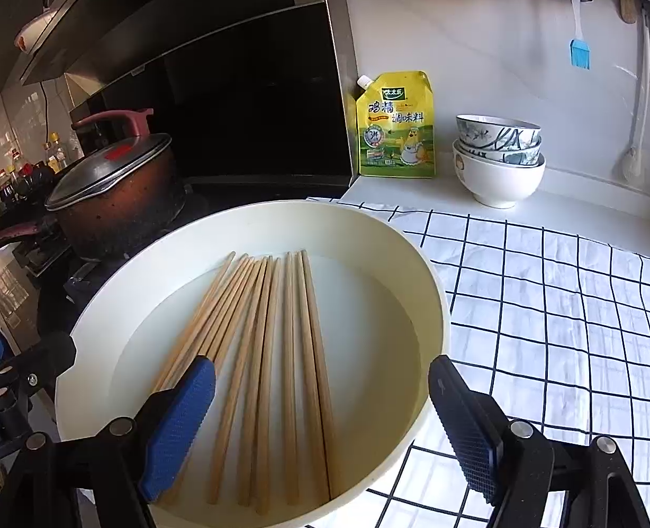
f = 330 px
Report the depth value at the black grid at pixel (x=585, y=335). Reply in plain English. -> 0.223 m or so.
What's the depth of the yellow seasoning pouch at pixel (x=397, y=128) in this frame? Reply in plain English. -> About 0.480 m from the camera.
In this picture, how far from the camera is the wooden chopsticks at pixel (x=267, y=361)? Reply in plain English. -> Estimated at 0.232 m.
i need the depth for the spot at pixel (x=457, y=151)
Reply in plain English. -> The depth is 0.388 m.
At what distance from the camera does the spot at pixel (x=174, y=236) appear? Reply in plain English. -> 0.302 m or so.
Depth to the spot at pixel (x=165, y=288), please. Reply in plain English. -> It's 0.309 m away.
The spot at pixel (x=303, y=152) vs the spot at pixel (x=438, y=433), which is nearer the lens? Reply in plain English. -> That's the spot at pixel (x=438, y=433).
